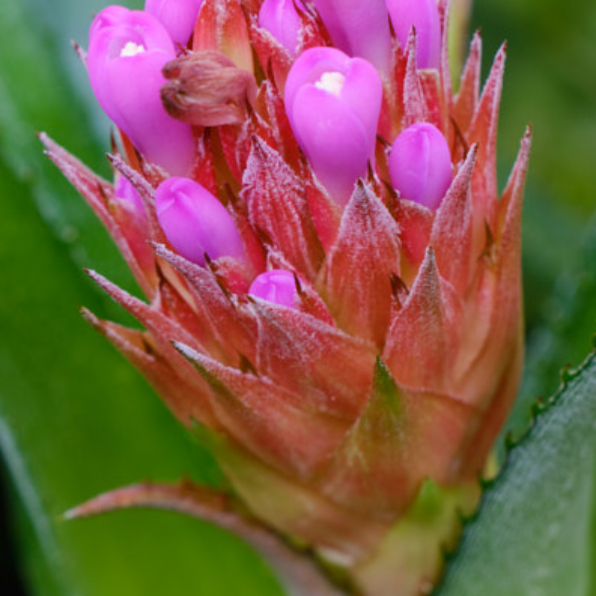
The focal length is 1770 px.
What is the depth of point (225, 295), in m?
0.225
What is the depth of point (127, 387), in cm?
30.0
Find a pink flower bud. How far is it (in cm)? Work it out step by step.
Pixel: (137, 85)
Endpoints: (109, 8), (170, 170)
Size in the image = √((170 - 109)² + (170 - 8)²) = 173 px
True size ≈ 2.2 cm
Depth = focal length · true size / size in the image = 1770 · 2.2 / 173 = 22.5 cm
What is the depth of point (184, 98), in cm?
21.5
